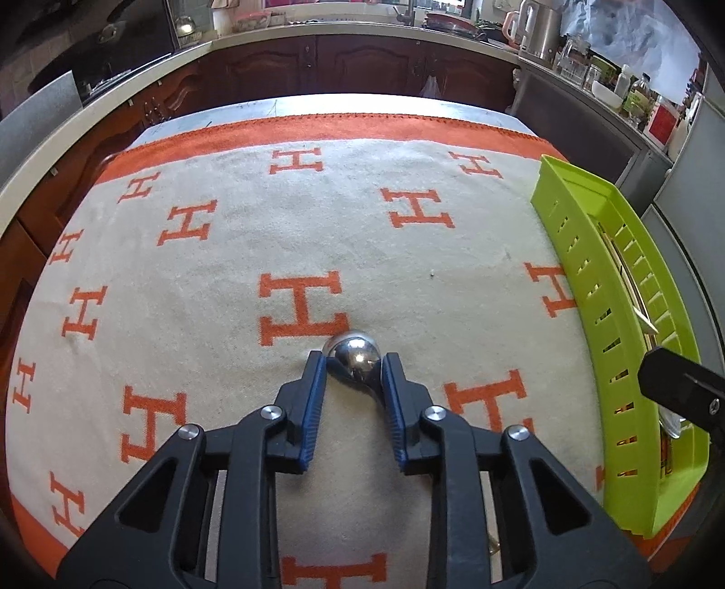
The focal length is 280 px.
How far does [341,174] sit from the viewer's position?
0.217 m

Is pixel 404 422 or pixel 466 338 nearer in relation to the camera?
pixel 404 422

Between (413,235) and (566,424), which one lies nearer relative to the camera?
(566,424)

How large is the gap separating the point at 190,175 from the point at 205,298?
0.153 m

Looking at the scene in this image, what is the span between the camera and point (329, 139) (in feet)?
0.834

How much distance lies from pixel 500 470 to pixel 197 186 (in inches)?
10.81

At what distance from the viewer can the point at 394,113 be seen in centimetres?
30.1

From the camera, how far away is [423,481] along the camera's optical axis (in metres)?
0.098

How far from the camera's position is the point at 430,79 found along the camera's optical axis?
753 mm

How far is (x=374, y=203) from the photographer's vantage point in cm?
19.7

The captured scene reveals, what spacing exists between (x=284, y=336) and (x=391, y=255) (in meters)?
0.080

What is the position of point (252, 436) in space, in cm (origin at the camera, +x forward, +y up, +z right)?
(6.8, -4.4, -2.9)

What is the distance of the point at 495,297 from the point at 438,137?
0.684ft

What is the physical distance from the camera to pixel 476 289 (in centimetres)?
15.8

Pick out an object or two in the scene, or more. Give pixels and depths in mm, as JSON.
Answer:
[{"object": "steel spoon", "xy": [354, 358], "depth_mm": 123}, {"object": "blanket", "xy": [227, 281], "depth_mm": 154}]

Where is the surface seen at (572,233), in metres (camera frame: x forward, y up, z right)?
(0.158, 0.038, 0.162)

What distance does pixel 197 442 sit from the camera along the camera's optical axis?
6.2 centimetres

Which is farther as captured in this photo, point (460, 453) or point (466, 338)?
point (466, 338)
